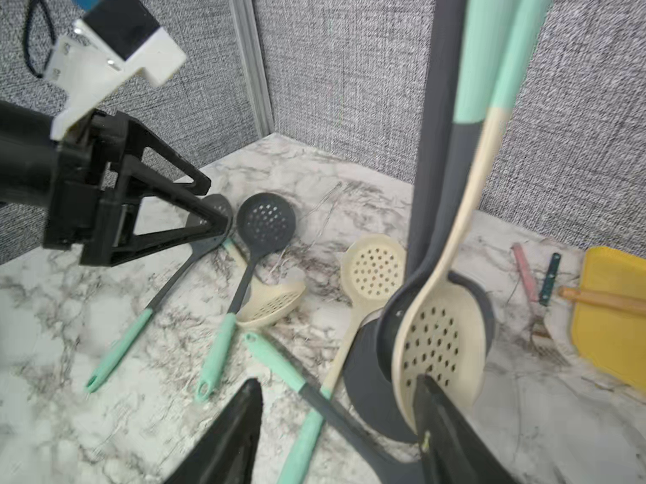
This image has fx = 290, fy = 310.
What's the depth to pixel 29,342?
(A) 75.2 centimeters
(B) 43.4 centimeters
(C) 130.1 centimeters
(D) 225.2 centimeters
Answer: (B) 43.4 centimeters
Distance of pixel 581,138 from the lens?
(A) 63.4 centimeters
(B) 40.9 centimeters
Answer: (B) 40.9 centimeters
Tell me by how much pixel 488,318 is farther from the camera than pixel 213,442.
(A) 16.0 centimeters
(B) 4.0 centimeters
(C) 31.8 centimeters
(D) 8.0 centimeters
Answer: (A) 16.0 centimeters
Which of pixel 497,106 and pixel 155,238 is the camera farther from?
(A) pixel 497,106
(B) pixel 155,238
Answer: (B) pixel 155,238
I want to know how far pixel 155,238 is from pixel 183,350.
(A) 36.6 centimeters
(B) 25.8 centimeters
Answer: (B) 25.8 centimeters
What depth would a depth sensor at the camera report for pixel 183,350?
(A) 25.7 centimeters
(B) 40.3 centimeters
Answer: (B) 40.3 centimeters
